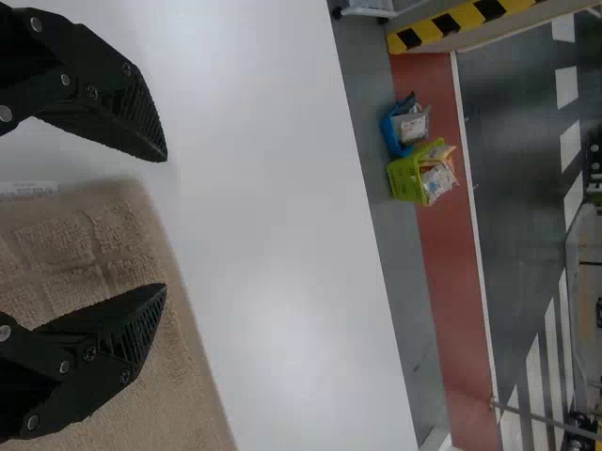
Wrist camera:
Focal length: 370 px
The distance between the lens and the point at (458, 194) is 2.6 m.
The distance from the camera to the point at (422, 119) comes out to 1.9 m.
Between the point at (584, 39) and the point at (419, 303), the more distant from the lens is the point at (584, 39).
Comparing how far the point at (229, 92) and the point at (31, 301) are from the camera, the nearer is the point at (31, 301).
